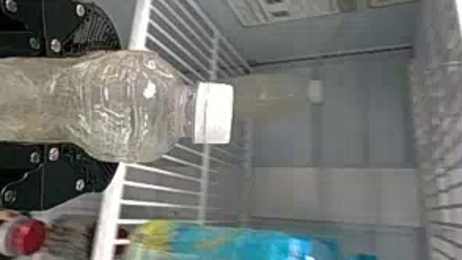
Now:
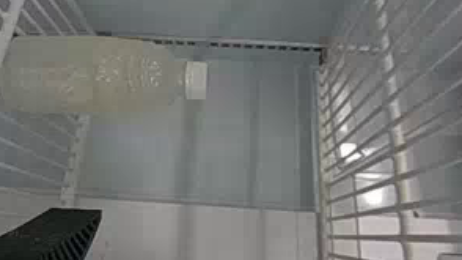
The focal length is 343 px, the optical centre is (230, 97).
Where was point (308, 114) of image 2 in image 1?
[407, 94]
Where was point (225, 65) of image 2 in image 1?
[337, 69]
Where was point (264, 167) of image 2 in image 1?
[375, 139]
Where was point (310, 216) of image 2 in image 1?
[412, 171]
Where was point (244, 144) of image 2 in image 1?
[358, 124]
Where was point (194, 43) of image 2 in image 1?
[312, 58]
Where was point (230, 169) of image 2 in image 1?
[349, 142]
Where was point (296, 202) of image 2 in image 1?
[402, 162]
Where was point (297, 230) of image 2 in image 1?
[403, 181]
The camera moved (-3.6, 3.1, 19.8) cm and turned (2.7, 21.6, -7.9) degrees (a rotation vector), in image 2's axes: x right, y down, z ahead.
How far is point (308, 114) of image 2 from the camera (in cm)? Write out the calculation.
In image 1: (407, 94)
Lens distortion: small
Without the rotation = (407, 94) rotated by (-2.7, -21.6, 7.9) degrees = (263, 123)
Shift in x = 263 - 308 = -45 px
Pixels from centre = 263 - 230 = 33 px
Depth = (focal length × move right - pixels from centre × move ahead) / shift = (343 × (-3.6) - 33 × 19.8) / (-45) = (-1234.8 - 653.4) / (-45) = -1888.2 / (-45) = 42.0 cm
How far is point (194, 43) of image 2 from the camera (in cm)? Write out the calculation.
In image 1: (312, 58)
Lens distortion: small
Without the rotation = (312, 58) rotated by (-2.7, -21.6, 7.9) degrees = (185, 78)
Shift in y = 78 - 43 = 35 px
Pixels from centre = 78 - 97 = -19 px
Depth = (focal length × move down - pixels from centre × move ahead) / shift = (343 × 3.1 - (-19) × 19.8) / 35 = (1063.3 - (-376.2)) / 35 = 1439.5 / 35 = 41.1 cm
